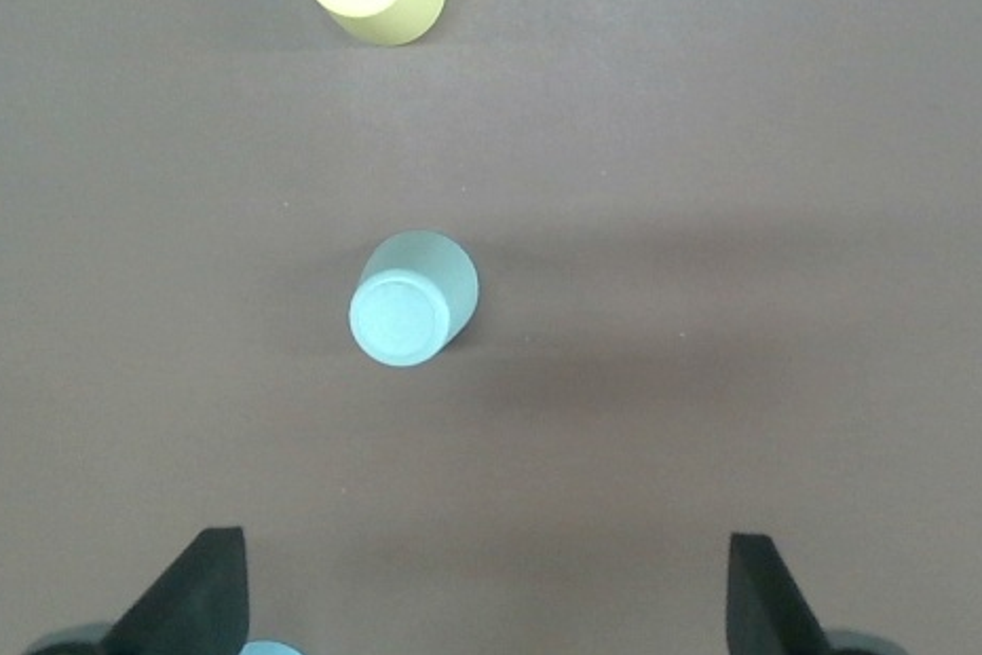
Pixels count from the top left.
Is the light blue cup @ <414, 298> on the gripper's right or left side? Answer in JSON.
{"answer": "left"}

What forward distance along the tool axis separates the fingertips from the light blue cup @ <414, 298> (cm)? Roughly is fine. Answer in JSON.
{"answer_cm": 29}

